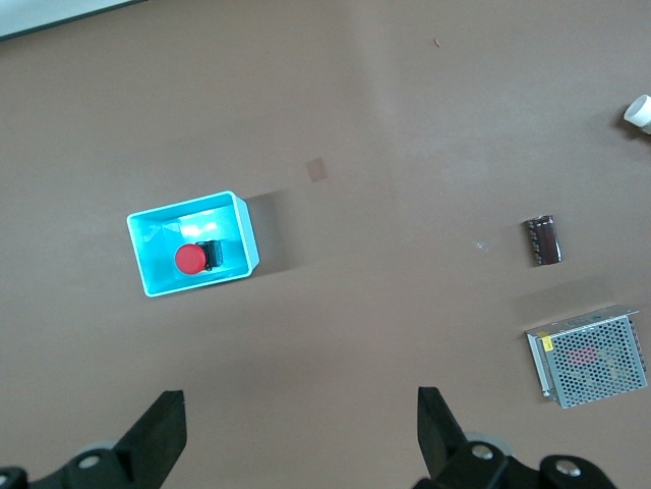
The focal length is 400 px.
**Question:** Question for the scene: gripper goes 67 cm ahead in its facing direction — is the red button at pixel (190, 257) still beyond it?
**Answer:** no

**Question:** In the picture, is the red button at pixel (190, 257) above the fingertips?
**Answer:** Yes.

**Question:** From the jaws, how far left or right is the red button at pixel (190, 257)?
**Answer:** About 16.0 cm to the left.

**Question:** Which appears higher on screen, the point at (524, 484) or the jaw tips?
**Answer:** In the picture, the jaw tips appear higher than the point at (524, 484).

